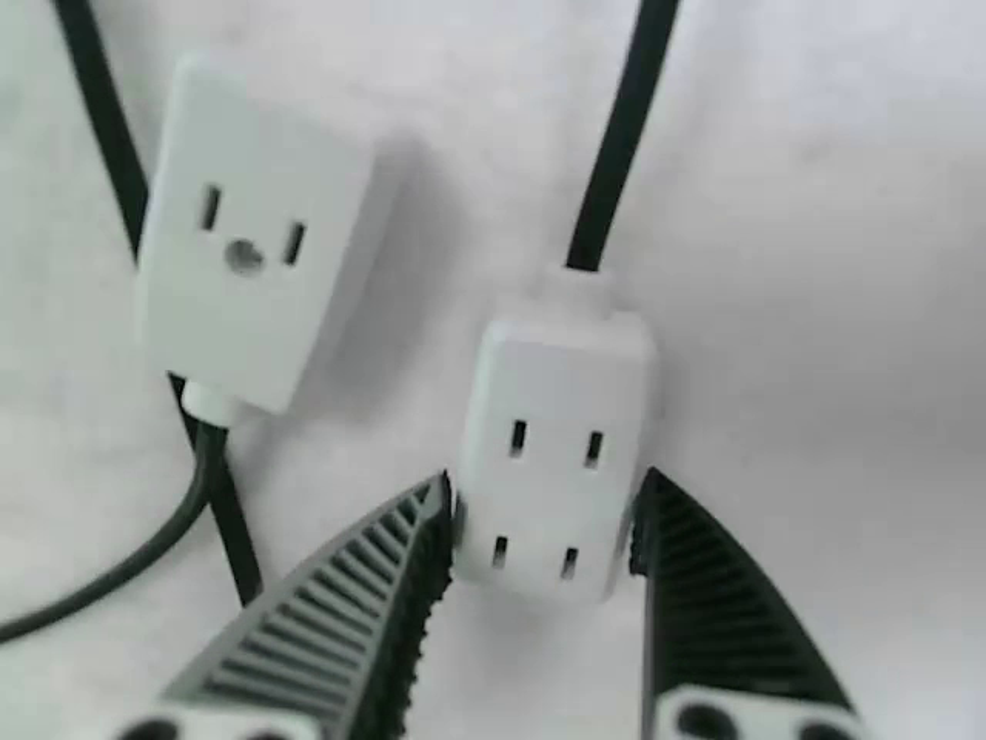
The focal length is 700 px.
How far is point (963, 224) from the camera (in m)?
0.111
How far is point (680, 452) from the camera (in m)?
0.129
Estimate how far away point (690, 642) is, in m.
0.091
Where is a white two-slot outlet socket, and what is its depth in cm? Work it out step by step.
Pixel: (553, 440)
Edge pixels: (530, 596), (586, 272)
Apparent size = √((586 - 530)² + (596 - 272)²) = 329 px
True size ≈ 5.6 cm
Distance from the camera = focal length × true size / apparent size = 700 × 5.6 / 329 = 11.9 cm
